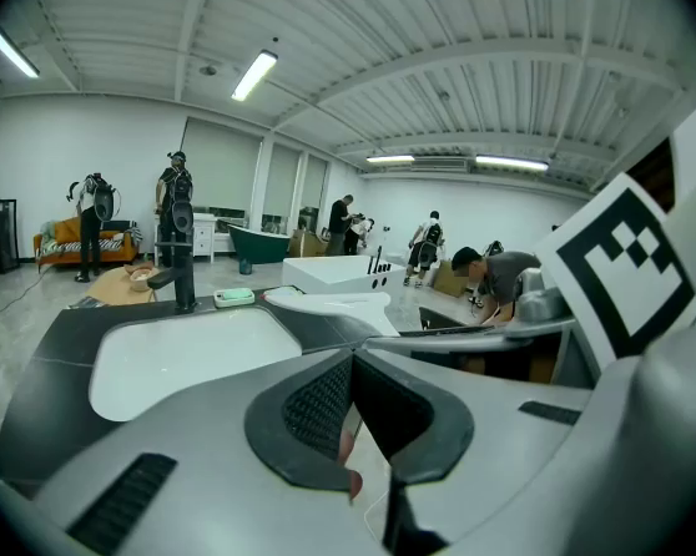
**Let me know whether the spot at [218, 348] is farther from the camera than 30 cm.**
Yes.

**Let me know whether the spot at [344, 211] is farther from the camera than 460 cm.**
No.

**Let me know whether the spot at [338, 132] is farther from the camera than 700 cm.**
No.

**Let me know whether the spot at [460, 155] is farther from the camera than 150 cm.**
Yes.

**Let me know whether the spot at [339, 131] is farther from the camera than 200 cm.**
Yes.

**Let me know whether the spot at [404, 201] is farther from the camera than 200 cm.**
Yes.

